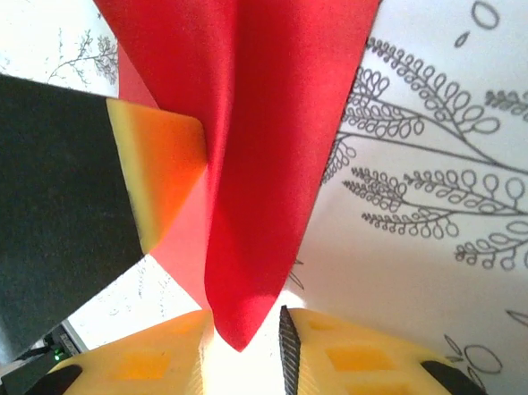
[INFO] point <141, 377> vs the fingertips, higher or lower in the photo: lower
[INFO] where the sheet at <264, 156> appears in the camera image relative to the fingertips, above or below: above
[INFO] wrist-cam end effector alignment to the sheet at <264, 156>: right by 0.00 m / up by 0.04 m
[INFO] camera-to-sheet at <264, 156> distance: 0.09 m
